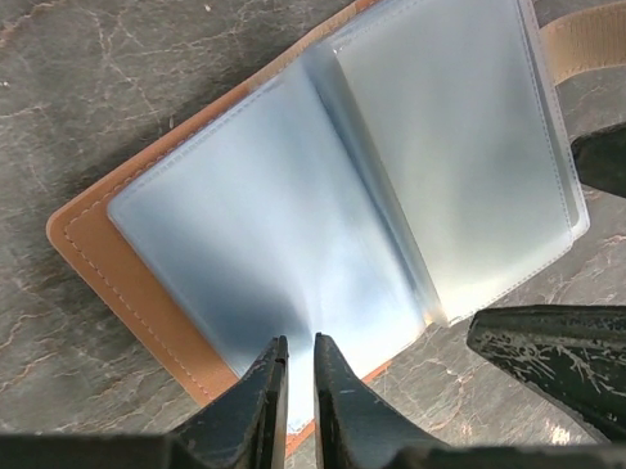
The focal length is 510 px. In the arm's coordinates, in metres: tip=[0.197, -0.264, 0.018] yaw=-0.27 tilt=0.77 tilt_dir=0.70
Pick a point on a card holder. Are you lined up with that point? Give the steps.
Card holder: at (300, 212)
Going straight down, the gripper lands at: (283, 340)
Gap right in the image ≈ 0.000 m
Gap up in the image ≈ 0.041 m
Image right, in the arm's axes = (cos(yaw), sin(yaw)) = (cos(-0.27), sin(-0.27)) = (0.964, -0.267)
Image up, in the arm's axes = (-sin(yaw), cos(yaw)) = (0.267, 0.964)
Move = gap right × image right + gap up × image up = 0.000 × (0.964, -0.267) + 0.041 × (0.267, 0.964) = (0.011, 0.040) m
New position = tip + move = (0.197, -0.264) + (0.011, 0.040) = (0.208, -0.224) m
Distance to move = √(0.011² + 0.040²) = 0.041 m
Lined up (within 0.02 m)? 0.041 ≥ 0.02, so no
